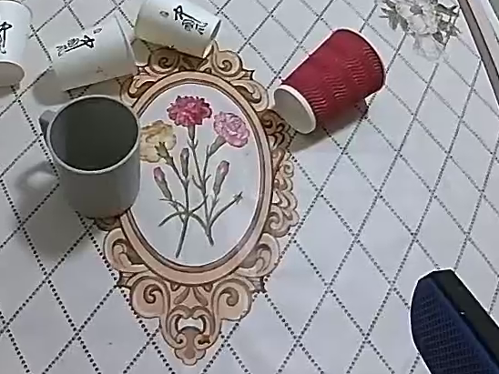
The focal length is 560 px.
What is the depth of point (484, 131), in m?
0.639
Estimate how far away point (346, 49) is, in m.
0.604
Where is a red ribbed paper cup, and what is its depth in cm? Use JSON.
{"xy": [341, 72], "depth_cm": 59.5}
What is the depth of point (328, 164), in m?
0.606
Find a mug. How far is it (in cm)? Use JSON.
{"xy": [92, 137], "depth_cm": 53.6}
